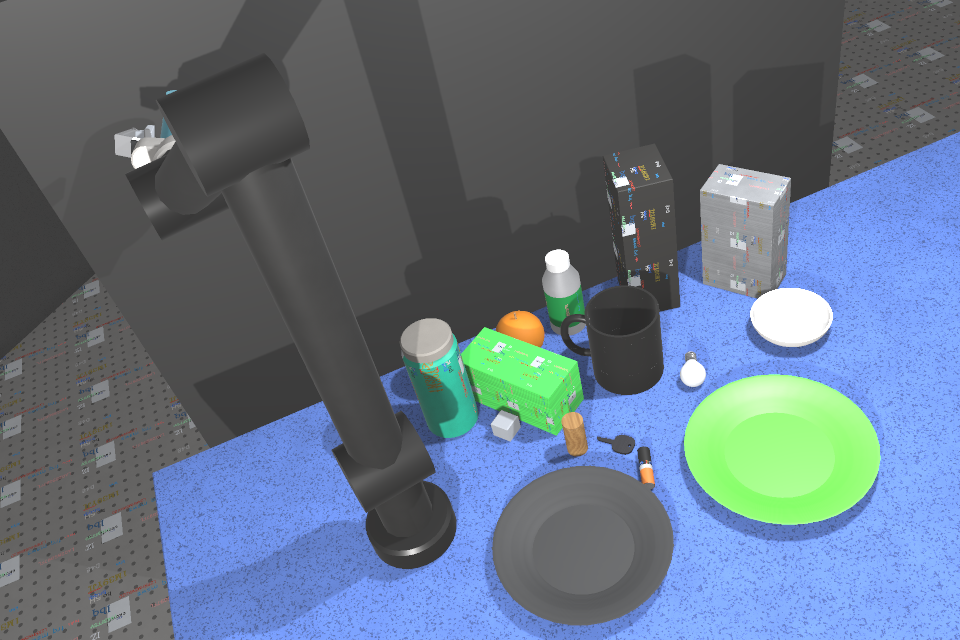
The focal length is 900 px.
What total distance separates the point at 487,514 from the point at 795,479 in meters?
0.338

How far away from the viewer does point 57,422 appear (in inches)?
104.53

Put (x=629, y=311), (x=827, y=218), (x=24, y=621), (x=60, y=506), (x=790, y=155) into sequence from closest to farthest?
(x=629, y=311)
(x=827, y=218)
(x=790, y=155)
(x=24, y=621)
(x=60, y=506)

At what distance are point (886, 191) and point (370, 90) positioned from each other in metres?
0.756

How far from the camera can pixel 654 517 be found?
95.5cm

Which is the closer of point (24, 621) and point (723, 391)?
point (723, 391)

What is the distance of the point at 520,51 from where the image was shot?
1380 millimetres

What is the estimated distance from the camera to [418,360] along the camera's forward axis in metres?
1.009

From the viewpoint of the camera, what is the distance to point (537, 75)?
141.7 cm

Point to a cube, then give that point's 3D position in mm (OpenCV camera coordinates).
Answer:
(505,425), at (30, 126, 1073)

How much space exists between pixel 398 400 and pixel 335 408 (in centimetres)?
34.3

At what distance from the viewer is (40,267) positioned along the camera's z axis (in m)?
2.977

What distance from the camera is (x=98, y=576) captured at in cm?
222.6

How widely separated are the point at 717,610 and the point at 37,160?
1025mm

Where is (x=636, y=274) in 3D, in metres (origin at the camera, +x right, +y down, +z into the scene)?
(0.198, -0.058, 1.140)

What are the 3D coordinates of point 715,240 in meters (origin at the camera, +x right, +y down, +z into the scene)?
(0.300, -0.101, 1.145)

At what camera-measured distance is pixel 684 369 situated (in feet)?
3.533

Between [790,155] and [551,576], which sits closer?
[551,576]
